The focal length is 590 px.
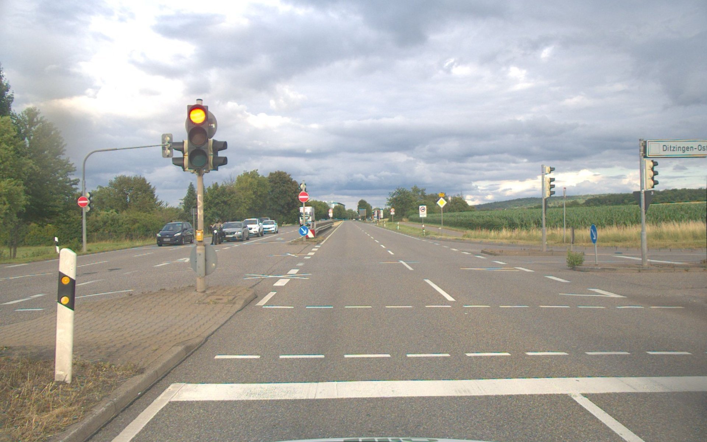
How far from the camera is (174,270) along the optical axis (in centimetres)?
1899

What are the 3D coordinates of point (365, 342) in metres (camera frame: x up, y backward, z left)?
(-1.51, -7.52, -0.08)

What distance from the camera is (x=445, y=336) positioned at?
7.86 m

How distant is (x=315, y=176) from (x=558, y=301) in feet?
83.8

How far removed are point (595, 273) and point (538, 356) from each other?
11.9 meters

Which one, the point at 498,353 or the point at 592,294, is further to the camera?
the point at 592,294

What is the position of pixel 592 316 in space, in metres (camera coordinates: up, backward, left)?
(-1.53, -9.57, -3.76)

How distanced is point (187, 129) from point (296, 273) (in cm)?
665

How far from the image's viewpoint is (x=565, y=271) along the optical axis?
1807cm

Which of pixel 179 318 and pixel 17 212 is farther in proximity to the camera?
pixel 17 212

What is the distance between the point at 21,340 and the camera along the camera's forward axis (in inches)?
298

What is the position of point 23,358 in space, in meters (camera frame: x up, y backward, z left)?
(-1.37, -6.07, 3.43)

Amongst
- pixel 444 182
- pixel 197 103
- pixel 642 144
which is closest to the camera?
pixel 197 103

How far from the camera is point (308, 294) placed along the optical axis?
1219 centimetres

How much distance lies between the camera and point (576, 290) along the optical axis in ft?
43.5

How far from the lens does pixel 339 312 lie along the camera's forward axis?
9.92m

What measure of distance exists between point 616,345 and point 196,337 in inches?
206

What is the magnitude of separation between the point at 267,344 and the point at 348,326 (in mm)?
1521

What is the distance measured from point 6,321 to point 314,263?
38.5 feet

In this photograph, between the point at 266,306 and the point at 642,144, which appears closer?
the point at 266,306

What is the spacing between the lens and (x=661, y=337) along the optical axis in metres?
7.85

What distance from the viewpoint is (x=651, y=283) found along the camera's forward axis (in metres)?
14.9

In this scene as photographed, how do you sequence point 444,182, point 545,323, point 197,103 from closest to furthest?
point 545,323
point 197,103
point 444,182
